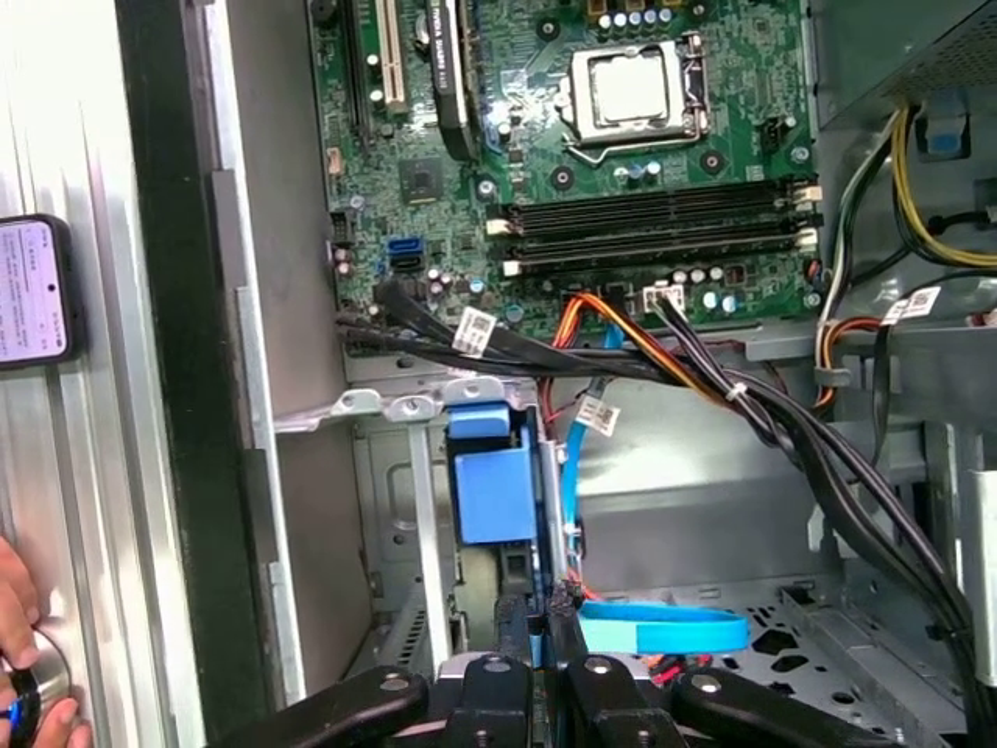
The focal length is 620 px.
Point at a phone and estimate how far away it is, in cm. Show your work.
Pixel: (39, 315)
Endpoints: (40, 215), (40, 363)
Apparent size = 363 - 215 = 148 px
Physical size ≈ 7.9 cm
Depth = focal length * physical size / apparent size = 620 * 7.9 / 148 = 33.1 cm
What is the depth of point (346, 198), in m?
0.314
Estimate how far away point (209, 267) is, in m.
0.160
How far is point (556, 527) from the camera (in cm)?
18.9
